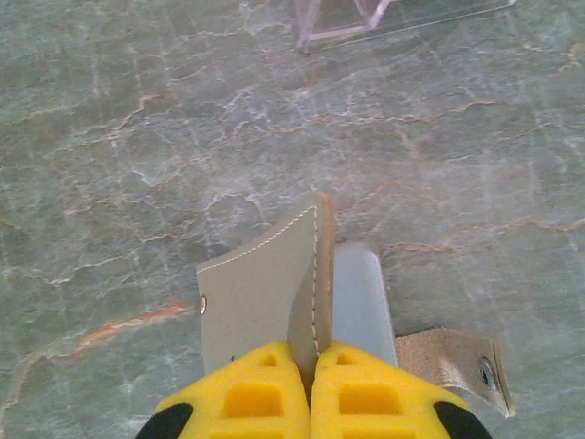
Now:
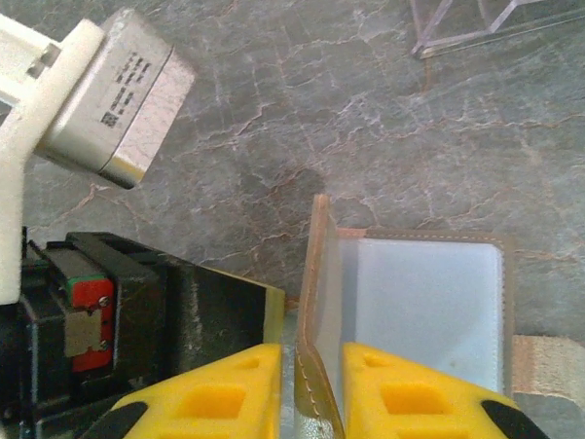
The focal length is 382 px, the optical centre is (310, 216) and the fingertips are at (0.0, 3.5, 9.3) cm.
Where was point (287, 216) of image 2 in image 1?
[170, 216]
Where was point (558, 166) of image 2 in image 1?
[435, 160]
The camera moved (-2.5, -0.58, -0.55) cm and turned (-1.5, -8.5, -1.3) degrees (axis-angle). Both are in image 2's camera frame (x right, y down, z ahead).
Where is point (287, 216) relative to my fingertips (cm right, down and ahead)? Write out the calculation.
Match in image 1: (170, 216)
Lens distortion: small
Without the rotation = (170, 216) rotated by (1.5, 8.5, 1.3) degrees = (231, 204)
Parallax in x = 231 − 287 = -56 px
Pixels from centre = 231 − 310 = -79 px
Depth = (focal length × move right − pixels from centre × move ahead) ÷ parallax = (382 × (-2.5) − (-79) × (-0.55)) ÷ (-56) = (-955 − 43.45) ÷ (-56) = -998.45 ÷ (-56) = 17.8 cm
Right of the camera = (x − centre x) × depth ÷ focal length = (287 − 310) × 17.8 ÷ 382 = -1.1 cm
Down from the camera = (y − centre y) × depth ÷ focal length = (216 − 216) × 17.8 ÷ 382 = 0.0 cm
Offset = (right, down, depth) − fingertips = (-1.1, 0.0, 17.8) − (0.0, 3.5, 9.3) = (-1.1, -3.5, 8.5) cm
Would the fingertips close on that exact spot? no
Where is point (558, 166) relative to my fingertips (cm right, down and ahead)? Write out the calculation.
Match in image 1: (435, 160)
Lens distortion: small
Without the rotation = (435, 160) rotated by (1.5, 8.5, 1.3) degrees = (504, 150)
Parallax in x = 504 − 558 = -54 px
Pixels from centre = 504 − 310 = 194 px
Depth = (focal length × move right − pixels from centre × move ahead) ÷ parallax = (382 × (-2.5) − 194 × (-0.55)) ÷ (-54) = (-955 − (-106.7)) ÷ (-54) = -848.3 ÷ (-54) = 15.7 cm
Right of the camera = (x − centre x) × depth ÷ focal length = (558 − 310) × 15.7 ÷ 382 = 10.2 cm
Down from the camera = (y − centre y) × depth ÷ focal length = (166 − 216) × 15.7 ÷ 382 = -2.1 cm
Offset = (right, down, depth) − fingertips = (10.2, -2.1, 15.7) − (0.0, 3.5, 9.3) = (10.2, -5.6, 6.4) cm
Would the fingertips close on that exact spot? no
